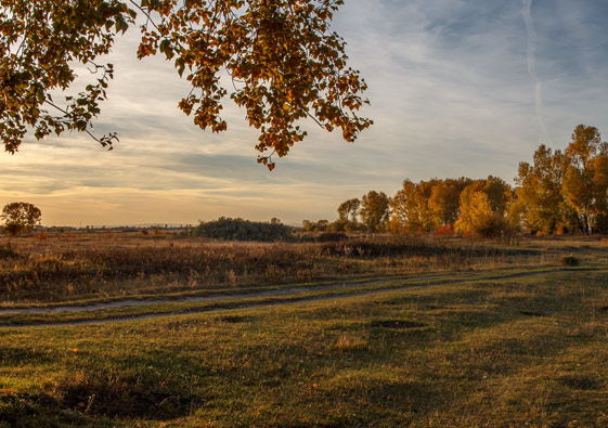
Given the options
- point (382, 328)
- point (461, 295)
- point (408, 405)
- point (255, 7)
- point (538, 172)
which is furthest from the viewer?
point (538, 172)

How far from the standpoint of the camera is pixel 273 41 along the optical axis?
7.33 metres

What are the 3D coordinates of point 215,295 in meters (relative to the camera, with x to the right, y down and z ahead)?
(-3.11, 2.78, 21.33)

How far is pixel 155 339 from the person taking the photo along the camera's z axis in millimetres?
12684

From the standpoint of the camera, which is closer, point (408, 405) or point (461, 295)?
point (408, 405)

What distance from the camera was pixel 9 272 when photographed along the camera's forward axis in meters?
23.3

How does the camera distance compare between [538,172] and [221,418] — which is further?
[538,172]

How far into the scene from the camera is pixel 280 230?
259 ft

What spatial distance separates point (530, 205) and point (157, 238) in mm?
44999

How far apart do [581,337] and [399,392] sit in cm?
711

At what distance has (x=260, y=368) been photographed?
1104 cm

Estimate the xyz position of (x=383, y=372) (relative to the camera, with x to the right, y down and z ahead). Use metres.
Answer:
(1.28, 2.73, 11.37)

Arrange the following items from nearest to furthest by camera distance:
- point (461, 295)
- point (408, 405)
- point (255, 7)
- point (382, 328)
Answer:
1. point (255, 7)
2. point (408, 405)
3. point (382, 328)
4. point (461, 295)

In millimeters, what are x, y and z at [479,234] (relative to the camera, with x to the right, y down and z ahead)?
(17317, 2009, 68466)

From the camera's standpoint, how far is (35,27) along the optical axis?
7633 mm

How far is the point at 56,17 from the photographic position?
732cm

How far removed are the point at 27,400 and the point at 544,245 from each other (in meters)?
54.6

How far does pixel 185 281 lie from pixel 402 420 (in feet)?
57.1

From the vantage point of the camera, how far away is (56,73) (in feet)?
23.1

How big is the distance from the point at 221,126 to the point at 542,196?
76.8 meters

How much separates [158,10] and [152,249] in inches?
1149

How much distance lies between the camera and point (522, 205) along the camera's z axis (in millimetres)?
83553

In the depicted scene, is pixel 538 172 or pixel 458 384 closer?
pixel 458 384
